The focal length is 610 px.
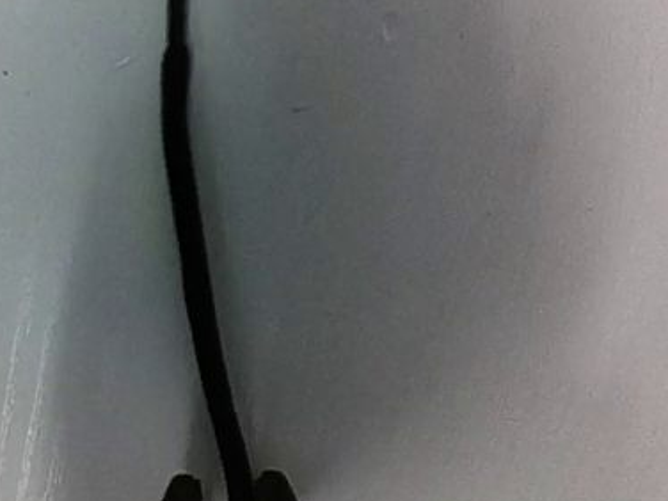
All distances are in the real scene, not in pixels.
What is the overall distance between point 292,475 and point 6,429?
0.172 feet

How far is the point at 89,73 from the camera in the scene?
0.092m

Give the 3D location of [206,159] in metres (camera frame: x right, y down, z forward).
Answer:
(-0.020, -0.014, 0.094)

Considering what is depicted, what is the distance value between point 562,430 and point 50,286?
0.302ft

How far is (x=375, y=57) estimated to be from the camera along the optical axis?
0.094 meters

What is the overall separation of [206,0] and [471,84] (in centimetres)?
4.5

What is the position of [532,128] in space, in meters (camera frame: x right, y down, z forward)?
(0.033, -0.019, 0.096)

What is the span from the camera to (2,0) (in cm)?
9.0

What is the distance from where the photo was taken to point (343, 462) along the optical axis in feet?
0.329

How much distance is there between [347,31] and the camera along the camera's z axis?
0.306ft

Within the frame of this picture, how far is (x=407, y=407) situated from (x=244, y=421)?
2.7 cm

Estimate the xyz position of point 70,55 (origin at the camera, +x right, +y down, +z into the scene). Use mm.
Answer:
(-44, -32, 92)

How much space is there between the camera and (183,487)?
0.087m

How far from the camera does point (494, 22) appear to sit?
0.094 metres

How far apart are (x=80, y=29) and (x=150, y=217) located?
3.4cm

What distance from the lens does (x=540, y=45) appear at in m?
0.095

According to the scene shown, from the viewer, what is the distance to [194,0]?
92 mm
